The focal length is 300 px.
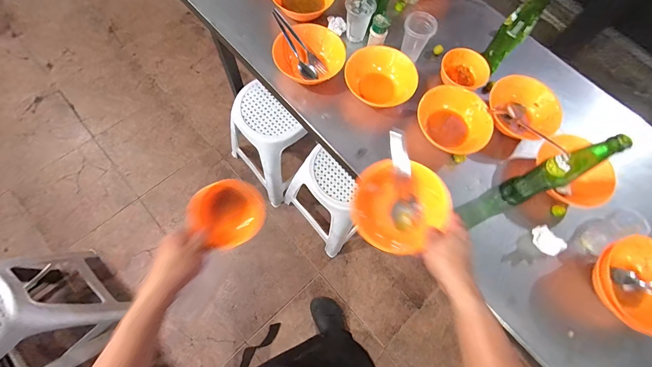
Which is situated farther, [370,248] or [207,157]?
[207,157]

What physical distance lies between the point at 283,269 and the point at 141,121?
1046 millimetres

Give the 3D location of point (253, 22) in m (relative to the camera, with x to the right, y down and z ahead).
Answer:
(-0.187, -0.414, 0.774)

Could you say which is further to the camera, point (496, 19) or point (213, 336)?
point (213, 336)

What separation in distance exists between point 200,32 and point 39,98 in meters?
0.895

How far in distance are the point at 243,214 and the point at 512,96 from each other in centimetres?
65.0

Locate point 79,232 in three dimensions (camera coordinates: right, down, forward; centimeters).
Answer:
(-116.2, 22.9, 141.8)

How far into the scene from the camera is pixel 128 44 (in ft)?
5.613

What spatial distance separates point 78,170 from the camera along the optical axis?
145.8 cm

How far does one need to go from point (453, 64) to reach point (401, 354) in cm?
113.8

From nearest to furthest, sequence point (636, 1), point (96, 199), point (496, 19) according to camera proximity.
point (496, 19)
point (96, 199)
point (636, 1)

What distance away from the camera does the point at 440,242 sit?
1.432ft

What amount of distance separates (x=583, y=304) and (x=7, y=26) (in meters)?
2.734

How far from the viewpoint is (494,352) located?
0.350 meters

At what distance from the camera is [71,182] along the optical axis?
1433 millimetres

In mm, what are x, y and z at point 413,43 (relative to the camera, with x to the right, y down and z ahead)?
(199, -318, 682)

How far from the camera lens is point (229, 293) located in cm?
130.4

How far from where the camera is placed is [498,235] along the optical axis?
0.594m

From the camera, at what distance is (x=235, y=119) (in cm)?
112.2

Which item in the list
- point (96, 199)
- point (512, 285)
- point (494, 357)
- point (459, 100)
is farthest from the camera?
point (96, 199)

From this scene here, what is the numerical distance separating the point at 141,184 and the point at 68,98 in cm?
66.9

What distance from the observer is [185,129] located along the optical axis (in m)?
1.535

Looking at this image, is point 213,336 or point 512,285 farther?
point 213,336
